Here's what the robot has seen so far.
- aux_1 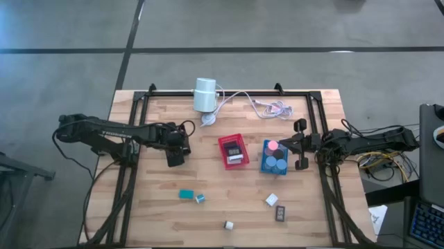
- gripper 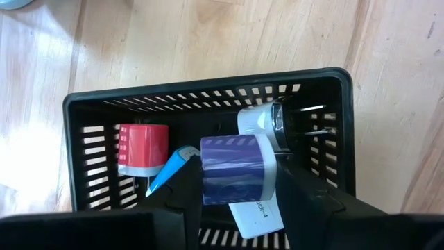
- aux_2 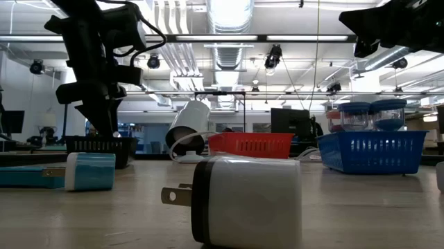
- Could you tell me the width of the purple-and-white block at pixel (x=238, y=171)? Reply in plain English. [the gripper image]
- 0.030 metres, roughly.
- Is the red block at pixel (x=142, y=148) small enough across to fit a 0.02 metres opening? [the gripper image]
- Nope.
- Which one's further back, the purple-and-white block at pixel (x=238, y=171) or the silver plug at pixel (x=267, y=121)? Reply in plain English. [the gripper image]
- The silver plug, I'd say.
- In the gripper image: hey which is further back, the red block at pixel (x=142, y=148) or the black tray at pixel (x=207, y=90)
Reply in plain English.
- The red block, by depth.
